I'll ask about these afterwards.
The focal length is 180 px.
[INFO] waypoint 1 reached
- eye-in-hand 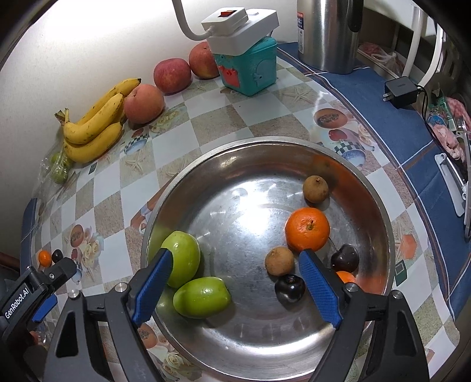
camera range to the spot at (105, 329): 15.6 centimeters.
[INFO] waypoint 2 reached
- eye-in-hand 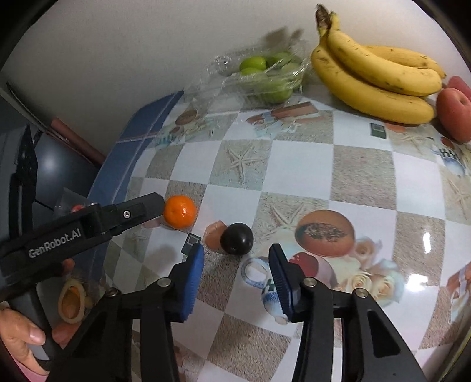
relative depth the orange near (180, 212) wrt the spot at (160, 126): -15.7 centimeters.
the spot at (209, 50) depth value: 26.2 centimeters.
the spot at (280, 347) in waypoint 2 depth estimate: 11.0 centimeters.
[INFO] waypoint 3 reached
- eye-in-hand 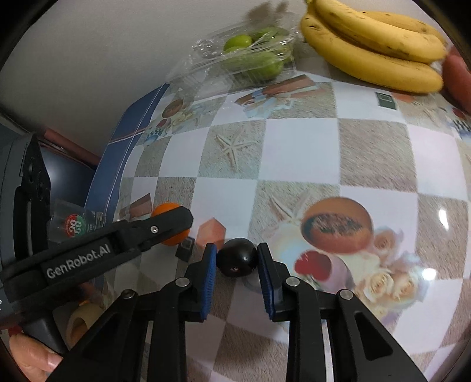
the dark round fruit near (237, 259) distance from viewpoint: 11.1 centimeters.
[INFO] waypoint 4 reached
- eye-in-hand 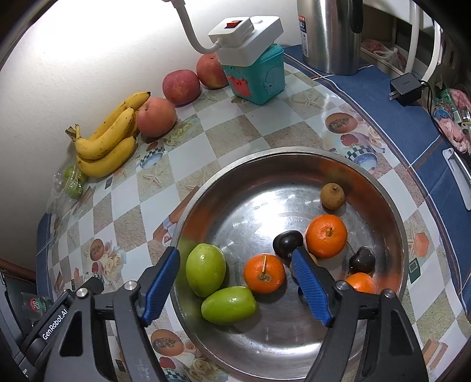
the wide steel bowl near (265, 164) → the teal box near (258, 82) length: 13.0 centimeters.
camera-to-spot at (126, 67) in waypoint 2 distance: 32.2 centimeters.
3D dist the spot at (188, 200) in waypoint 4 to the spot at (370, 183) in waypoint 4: 20.6 centimeters.
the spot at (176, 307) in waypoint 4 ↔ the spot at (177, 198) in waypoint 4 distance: 13.5 centimeters.
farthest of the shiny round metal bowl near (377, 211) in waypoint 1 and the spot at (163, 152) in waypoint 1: The spot at (163, 152) in waypoint 1.
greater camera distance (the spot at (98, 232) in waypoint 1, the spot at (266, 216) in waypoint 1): The spot at (98, 232) in waypoint 1.
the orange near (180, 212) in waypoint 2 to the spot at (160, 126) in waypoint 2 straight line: 25.2 centimeters.
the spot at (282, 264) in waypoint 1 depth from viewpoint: 13.7 centimeters.
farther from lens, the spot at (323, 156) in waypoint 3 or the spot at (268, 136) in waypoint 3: The spot at (268, 136) in waypoint 3.
